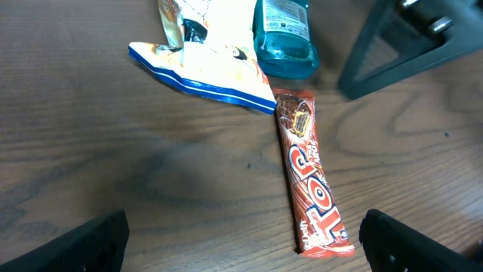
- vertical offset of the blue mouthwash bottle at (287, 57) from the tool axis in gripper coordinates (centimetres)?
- up 3.3 centimetres
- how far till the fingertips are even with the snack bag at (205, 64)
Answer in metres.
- 0.151 metres
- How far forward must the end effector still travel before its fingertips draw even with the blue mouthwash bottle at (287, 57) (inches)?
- 8.1 inches
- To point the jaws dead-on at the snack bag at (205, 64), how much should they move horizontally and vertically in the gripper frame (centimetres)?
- left 3.3 centimetres and up 3.4 centimetres
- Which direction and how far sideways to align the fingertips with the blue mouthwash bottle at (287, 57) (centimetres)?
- right 4.8 centimetres
